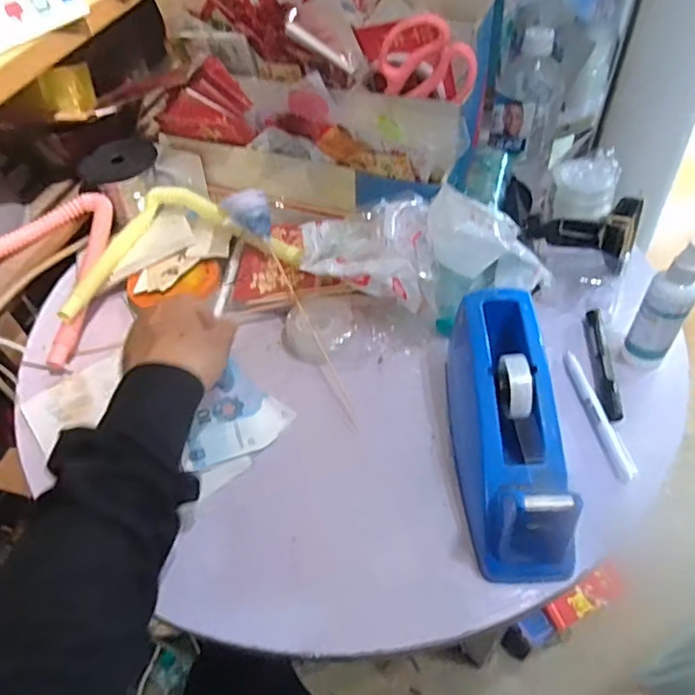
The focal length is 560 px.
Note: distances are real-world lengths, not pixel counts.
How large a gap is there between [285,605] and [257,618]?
0.02m

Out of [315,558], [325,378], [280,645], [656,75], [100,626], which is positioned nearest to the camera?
[100,626]

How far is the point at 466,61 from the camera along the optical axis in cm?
53.0

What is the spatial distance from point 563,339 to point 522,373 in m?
0.17

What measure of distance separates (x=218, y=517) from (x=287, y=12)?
49.0 cm

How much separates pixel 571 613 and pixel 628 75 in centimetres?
82.8

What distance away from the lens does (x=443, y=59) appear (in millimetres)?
539

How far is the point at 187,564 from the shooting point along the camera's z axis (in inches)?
16.92

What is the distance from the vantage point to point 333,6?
0.56 meters

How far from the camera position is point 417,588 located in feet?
1.37

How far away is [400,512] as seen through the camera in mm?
457

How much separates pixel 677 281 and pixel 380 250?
249 mm

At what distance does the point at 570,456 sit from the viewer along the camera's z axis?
0.48 metres

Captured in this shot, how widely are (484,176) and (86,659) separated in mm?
551

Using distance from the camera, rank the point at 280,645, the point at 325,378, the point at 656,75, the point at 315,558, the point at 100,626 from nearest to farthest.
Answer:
the point at 100,626
the point at 280,645
the point at 315,558
the point at 325,378
the point at 656,75

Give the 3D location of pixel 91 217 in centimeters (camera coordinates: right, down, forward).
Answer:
(-29.4, -15.0, 64.3)

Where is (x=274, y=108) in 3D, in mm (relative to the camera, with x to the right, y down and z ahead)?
(-80, -263, 616)

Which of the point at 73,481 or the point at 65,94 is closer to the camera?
the point at 73,481

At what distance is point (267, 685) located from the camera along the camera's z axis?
0.57 m

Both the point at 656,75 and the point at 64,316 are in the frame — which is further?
the point at 656,75

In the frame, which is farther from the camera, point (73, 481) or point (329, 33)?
point (329, 33)

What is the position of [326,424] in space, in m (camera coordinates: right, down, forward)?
(-0.019, 0.071, 0.514)

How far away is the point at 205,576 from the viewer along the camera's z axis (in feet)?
1.40
